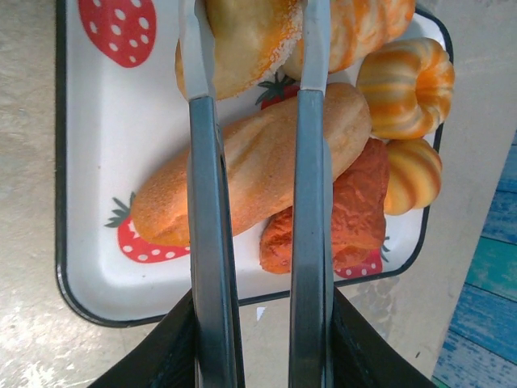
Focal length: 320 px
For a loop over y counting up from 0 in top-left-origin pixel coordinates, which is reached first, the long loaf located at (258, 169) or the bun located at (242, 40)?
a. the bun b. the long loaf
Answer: a. the bun
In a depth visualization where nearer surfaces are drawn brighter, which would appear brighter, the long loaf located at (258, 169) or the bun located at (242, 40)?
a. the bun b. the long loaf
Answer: a. the bun
